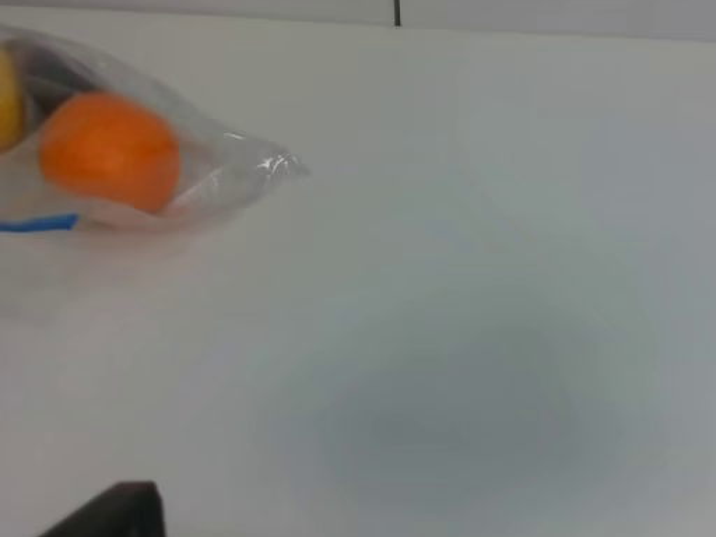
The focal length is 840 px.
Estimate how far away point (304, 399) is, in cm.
42.1
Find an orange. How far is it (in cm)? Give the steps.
Position in the image: (106, 148)
Endpoints: (100, 195), (124, 98)
Size in pixels = sqrt((124 - 100)^2 + (195 - 98)^2) = 100 px
Real size ≈ 6.0 cm
Depth = focal length * real size / size in pixels = 840 * 6.0 / 100 = 50.4 cm
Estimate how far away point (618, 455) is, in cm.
39.4
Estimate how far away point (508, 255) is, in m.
0.483
